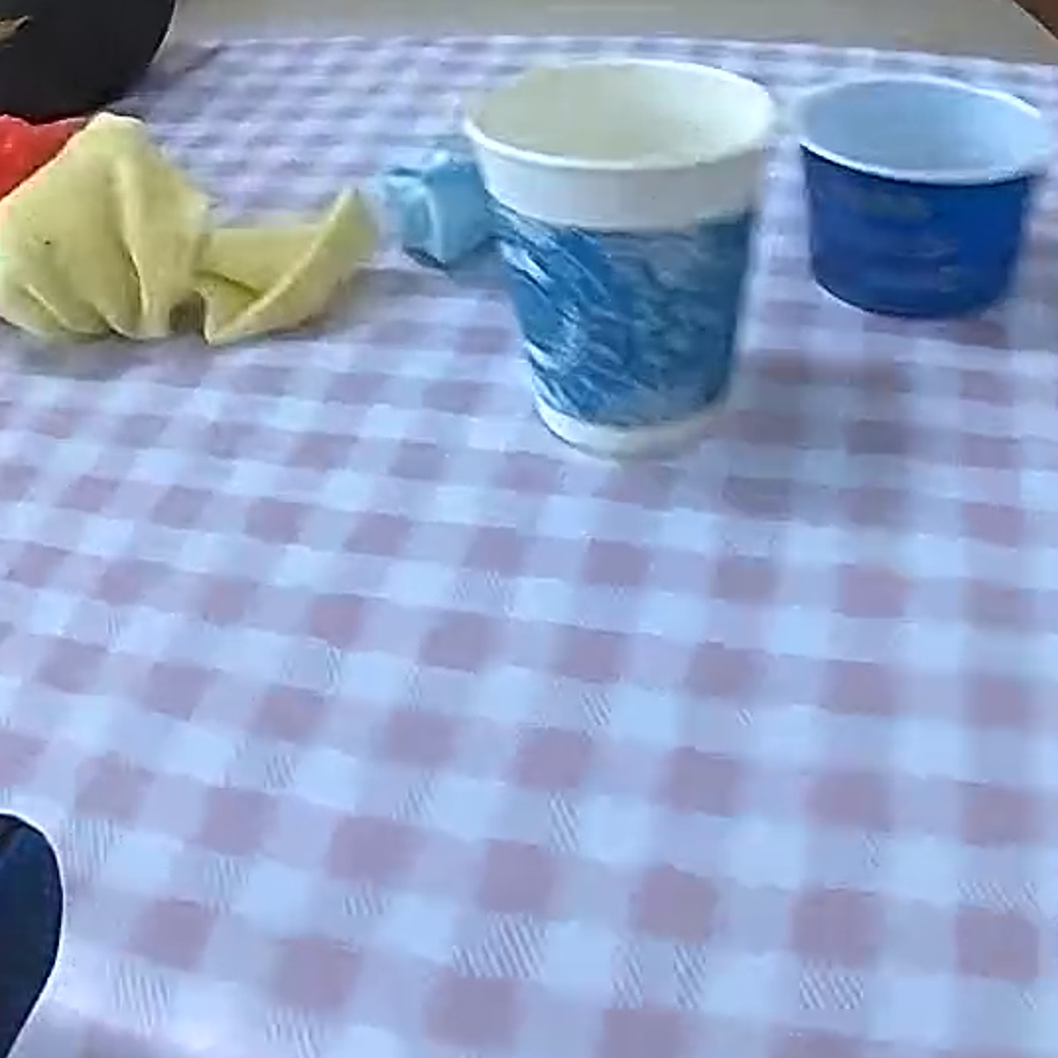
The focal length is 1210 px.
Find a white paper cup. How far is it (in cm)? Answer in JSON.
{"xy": [619, 170], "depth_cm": 25.6}
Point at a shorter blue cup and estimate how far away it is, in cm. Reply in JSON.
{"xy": [881, 233], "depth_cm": 33.8}
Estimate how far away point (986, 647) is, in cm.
25.0
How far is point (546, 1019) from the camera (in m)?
0.190
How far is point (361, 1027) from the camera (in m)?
0.190
